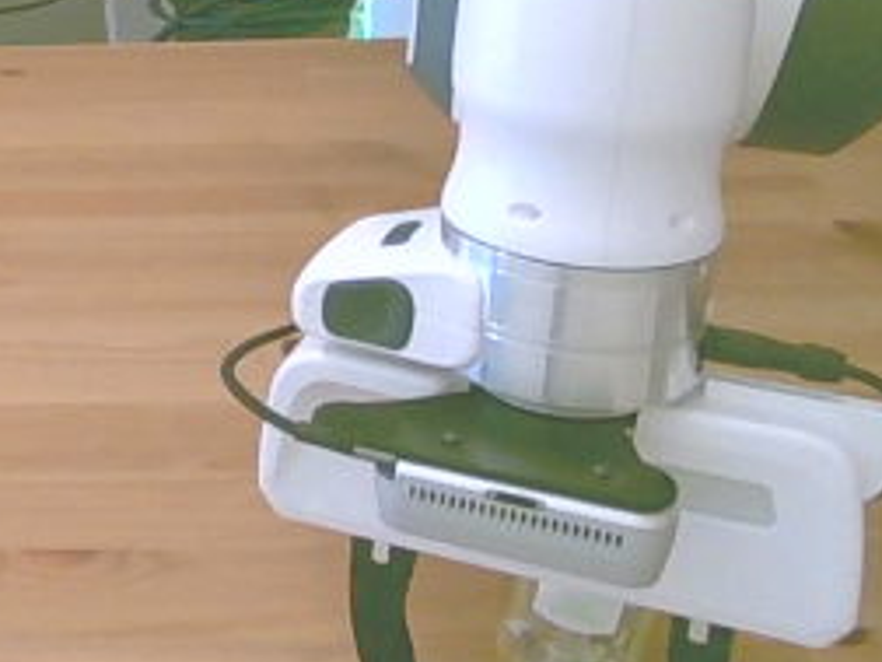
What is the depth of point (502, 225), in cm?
40.5
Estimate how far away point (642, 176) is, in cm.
39.0
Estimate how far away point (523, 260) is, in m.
0.402
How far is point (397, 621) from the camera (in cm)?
49.0
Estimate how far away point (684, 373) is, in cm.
41.7
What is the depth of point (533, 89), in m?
0.387
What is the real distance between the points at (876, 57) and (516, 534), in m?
0.197
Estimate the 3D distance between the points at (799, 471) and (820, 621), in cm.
5.1
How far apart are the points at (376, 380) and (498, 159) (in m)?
0.092
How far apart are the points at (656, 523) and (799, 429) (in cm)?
5.5
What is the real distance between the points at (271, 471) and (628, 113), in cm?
18.7
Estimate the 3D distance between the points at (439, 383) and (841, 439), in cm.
12.0
